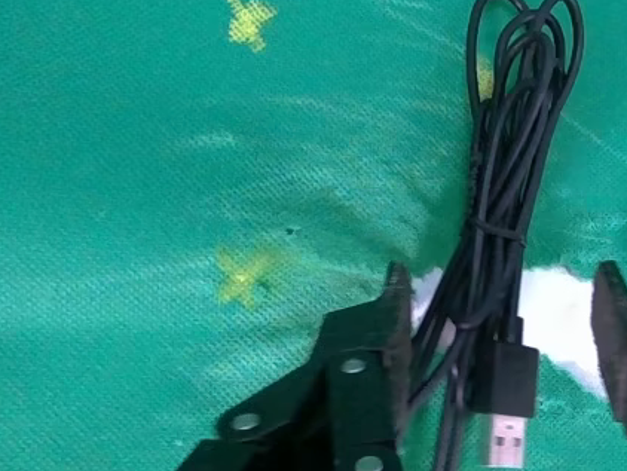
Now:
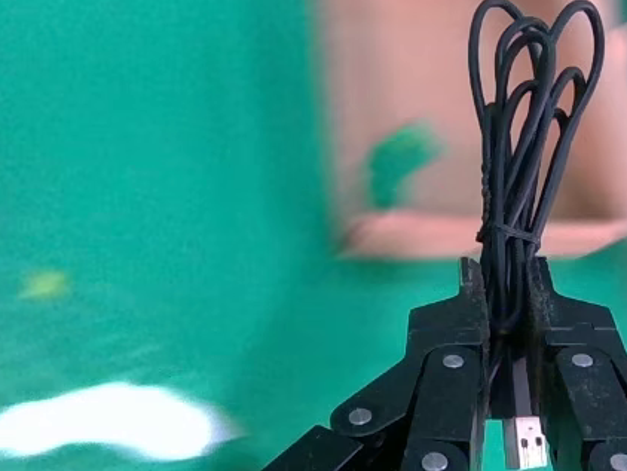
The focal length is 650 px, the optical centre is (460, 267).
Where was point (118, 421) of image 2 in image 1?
[561, 325]
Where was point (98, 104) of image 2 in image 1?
out of view
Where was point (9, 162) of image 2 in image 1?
out of view
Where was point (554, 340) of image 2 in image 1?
on the gripper
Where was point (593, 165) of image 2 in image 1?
out of view
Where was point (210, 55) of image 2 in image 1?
out of view
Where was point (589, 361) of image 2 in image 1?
on the gripper
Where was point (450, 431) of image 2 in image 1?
on the gripper
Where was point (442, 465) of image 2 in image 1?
on the gripper
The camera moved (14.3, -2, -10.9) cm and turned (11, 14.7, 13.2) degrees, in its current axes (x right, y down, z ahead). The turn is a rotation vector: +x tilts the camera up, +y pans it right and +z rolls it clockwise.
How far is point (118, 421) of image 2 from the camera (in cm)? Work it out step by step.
In image 1: (561, 325)
Lens distortion: small
With the camera's turn undone = (561, 325) rotated by (-11, -14.7, -13.2) degrees = (420, 447)
Parallax in x = 420 - 118 = 302 px
Pixels from centre = 420 - 460 = -40 px
Depth = (focal length * move right - pixels from centre * move ahead) / parallax = (650 * 14.3 - (-40) * (-10.9)) / 302 = (9295 - 436) / 302 = 8859 / 302 = 29.3 cm
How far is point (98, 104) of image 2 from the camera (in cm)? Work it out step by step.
In image 1: out of view, so can't triangulate
Depth by eye ~ 33.5 cm
